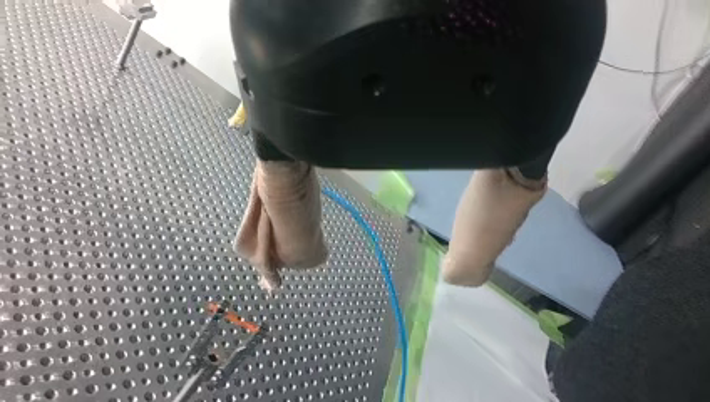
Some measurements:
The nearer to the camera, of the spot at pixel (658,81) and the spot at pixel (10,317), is the spot at pixel (10,317).
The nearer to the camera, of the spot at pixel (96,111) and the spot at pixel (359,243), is the spot at pixel (96,111).
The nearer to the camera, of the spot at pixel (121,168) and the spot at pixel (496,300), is the spot at pixel (121,168).
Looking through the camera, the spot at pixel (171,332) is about 479 millimeters away.
